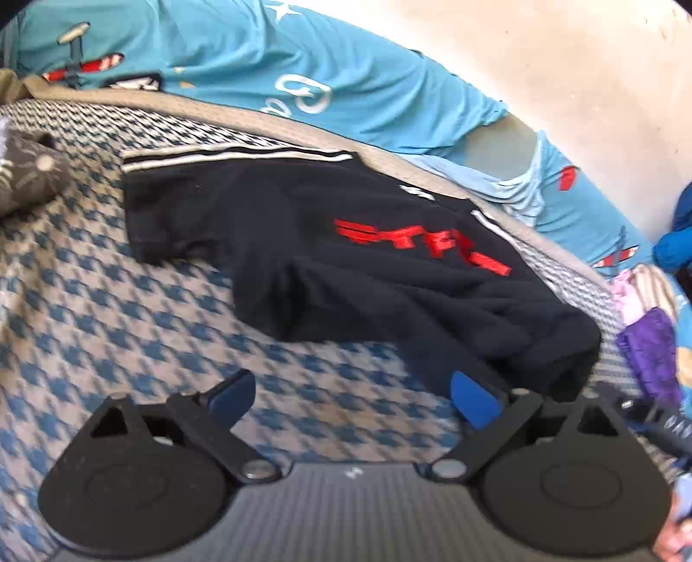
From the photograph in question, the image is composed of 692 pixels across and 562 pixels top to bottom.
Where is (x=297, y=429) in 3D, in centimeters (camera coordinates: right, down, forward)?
(-3.1, 7.3, 16.8)

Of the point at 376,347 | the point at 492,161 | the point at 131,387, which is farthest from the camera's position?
the point at 492,161

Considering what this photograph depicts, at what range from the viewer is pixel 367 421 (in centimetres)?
19.0

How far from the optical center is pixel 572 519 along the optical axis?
38 millimetres

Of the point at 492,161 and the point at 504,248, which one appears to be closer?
the point at 504,248

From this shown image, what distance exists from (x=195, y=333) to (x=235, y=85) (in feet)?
1.082

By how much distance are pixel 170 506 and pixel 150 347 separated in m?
0.141

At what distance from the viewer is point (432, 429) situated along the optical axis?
20.4cm

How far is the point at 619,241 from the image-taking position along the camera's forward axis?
0.565 m

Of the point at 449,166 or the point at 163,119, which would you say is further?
the point at 449,166

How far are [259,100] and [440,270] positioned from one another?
30.7cm

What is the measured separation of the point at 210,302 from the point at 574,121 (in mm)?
682

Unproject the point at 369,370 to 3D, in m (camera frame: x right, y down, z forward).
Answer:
(0.011, 0.049, 0.217)

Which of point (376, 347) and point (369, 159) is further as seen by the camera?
point (369, 159)

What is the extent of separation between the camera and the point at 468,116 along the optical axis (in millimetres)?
389

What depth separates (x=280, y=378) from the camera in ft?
0.604

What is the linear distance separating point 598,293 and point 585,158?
0.290 metres

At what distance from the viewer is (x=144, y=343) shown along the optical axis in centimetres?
15.6

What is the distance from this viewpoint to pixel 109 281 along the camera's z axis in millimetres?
165

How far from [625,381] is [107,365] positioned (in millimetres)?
638

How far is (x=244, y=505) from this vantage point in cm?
4.8

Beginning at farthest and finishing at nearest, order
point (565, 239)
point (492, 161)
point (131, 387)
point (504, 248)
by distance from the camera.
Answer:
point (565, 239) > point (492, 161) > point (504, 248) > point (131, 387)

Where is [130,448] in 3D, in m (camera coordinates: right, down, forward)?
(-0.053, 0.036, 0.056)
